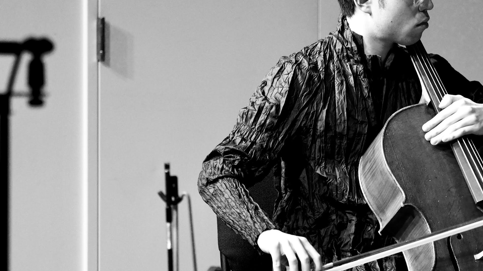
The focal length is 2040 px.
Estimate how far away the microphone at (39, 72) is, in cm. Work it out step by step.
Edges: (38, 37), (40, 106)
Real span across the view ≈ 11.1 cm
Span in the image = √((40 - 38)² + (106 - 37)²) = 69 px
Distance from the camera = focal length · real span / span in the image = 2040 · 11.1 / 69 = 328.2 cm
